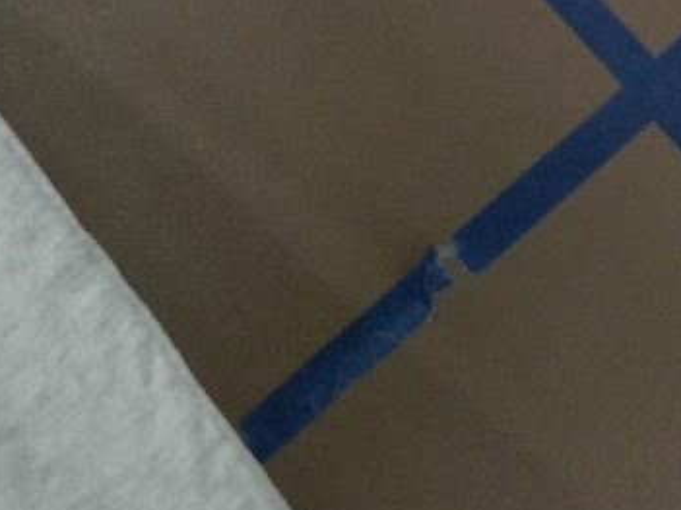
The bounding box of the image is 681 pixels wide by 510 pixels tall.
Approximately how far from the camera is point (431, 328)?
0.197 meters

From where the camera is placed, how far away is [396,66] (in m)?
0.201

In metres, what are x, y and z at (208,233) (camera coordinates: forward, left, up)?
(0.193, 0.029, 0.005)

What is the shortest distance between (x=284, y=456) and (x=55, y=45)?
103 millimetres

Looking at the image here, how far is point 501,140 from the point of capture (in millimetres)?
203

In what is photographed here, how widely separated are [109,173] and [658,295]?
0.123 meters

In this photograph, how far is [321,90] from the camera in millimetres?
199

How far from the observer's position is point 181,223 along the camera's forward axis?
7.59 inches

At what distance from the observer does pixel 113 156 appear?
19.2 cm

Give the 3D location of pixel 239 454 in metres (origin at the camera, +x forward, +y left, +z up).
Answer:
(0.168, 0.019, -0.037)

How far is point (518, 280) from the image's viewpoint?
20.1 centimetres

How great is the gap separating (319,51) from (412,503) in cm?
10.0

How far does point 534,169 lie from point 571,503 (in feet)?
0.236

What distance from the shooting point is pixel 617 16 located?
208mm

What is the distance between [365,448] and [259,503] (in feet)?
0.112

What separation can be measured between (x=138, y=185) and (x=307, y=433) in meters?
0.064

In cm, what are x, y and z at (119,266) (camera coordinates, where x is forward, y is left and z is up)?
(19.0, 4.8, -0.3)

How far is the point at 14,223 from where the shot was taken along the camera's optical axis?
0.175m
